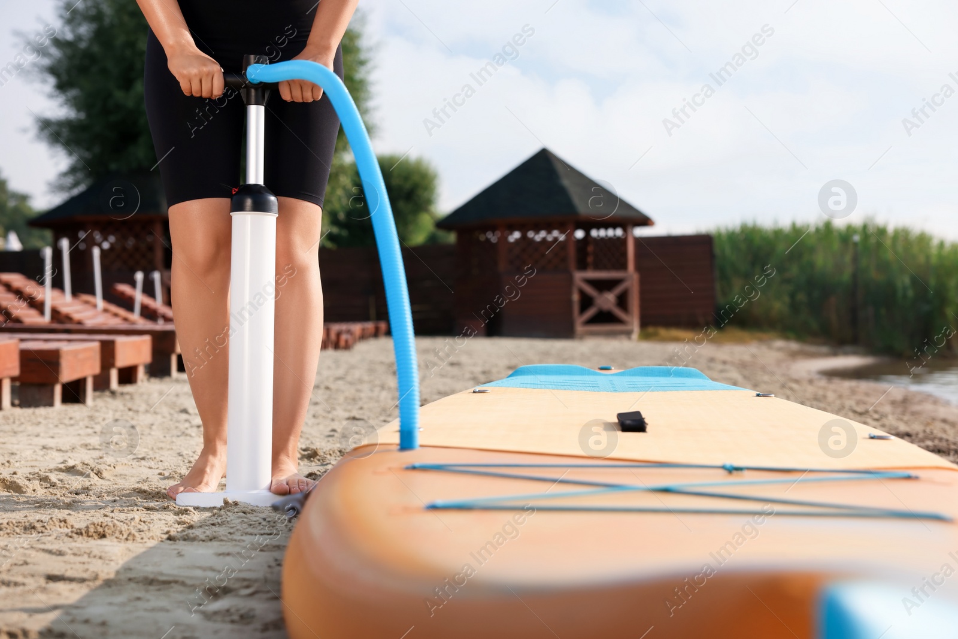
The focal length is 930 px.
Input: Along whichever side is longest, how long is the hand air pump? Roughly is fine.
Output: The true length of the hand air pump, not its pixel size, is 3 ft.
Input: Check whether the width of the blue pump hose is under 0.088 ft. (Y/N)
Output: N.
